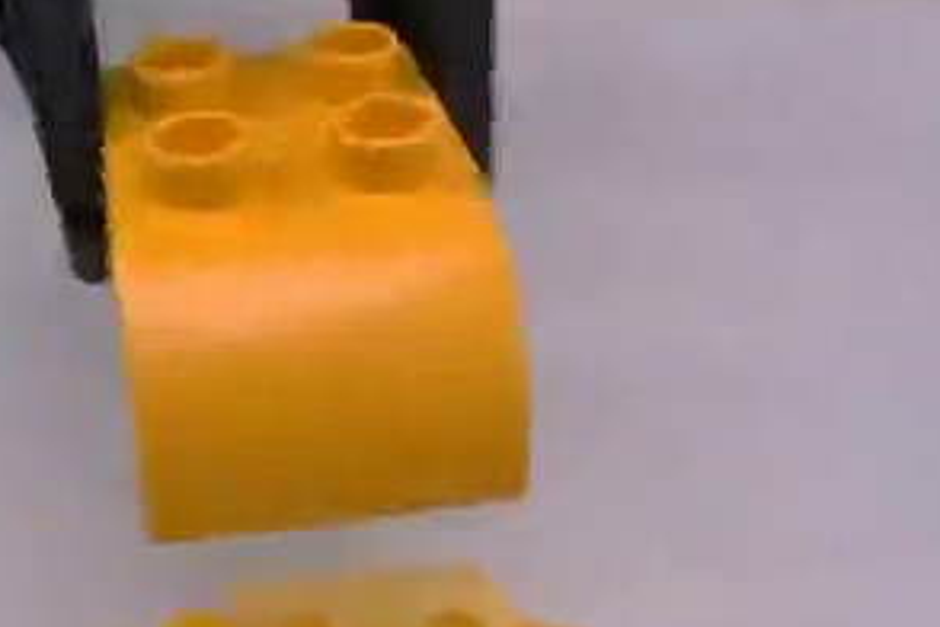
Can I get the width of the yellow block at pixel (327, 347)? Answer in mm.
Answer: around 31 millimeters
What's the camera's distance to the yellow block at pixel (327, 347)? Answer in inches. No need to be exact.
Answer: around 4 inches
